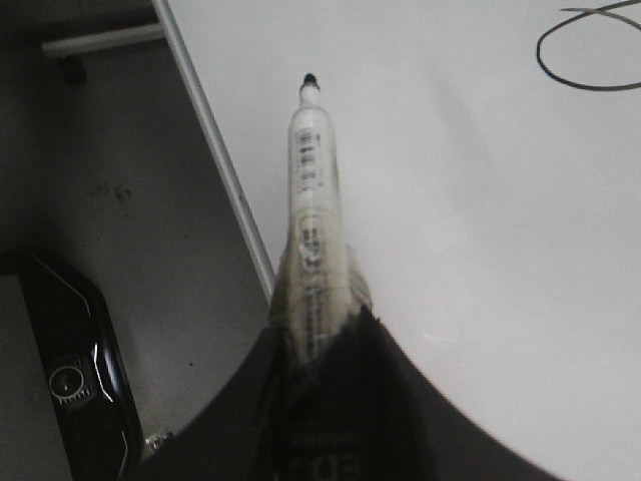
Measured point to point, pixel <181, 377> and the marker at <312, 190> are 96.0 centimeters apart.
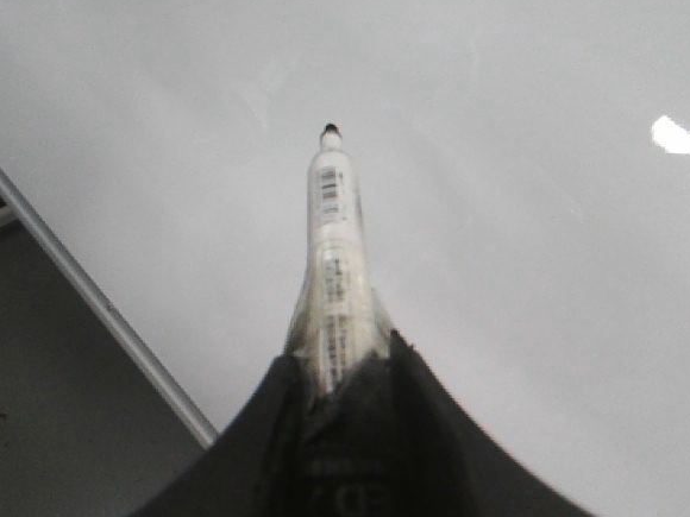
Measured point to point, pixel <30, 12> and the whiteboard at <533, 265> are 39.8 centimeters apart.
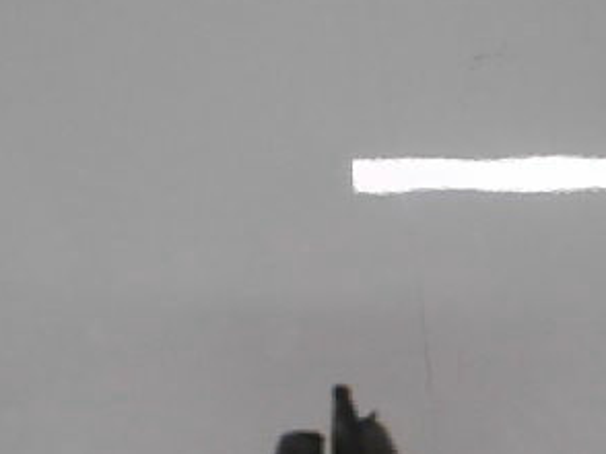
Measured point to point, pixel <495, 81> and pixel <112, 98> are 12.1 centimeters apart.
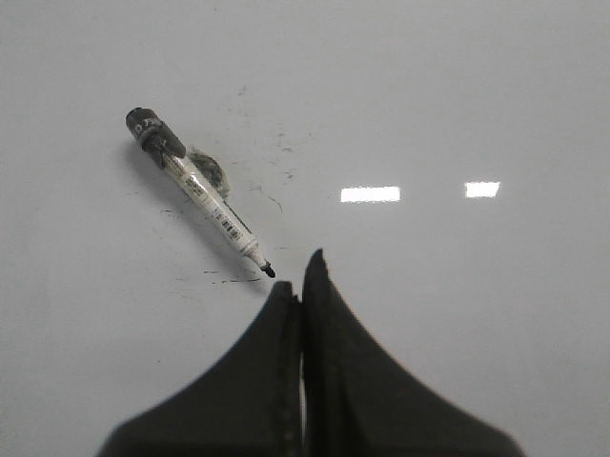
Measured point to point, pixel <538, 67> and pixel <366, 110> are 12.2 centimeters apart.
